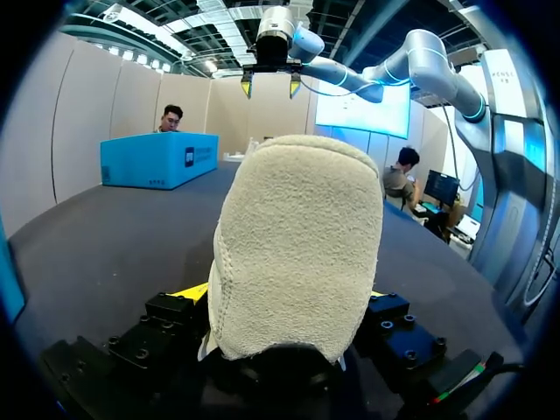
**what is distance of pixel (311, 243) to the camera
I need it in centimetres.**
5.4 centimetres

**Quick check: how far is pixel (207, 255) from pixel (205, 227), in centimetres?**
7.1 centimetres

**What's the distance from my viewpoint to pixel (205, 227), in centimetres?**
25.1 centimetres

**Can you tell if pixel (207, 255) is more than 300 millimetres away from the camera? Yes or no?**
no

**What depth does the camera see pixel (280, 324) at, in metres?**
0.052 metres

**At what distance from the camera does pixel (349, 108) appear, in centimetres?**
157.2 centimetres

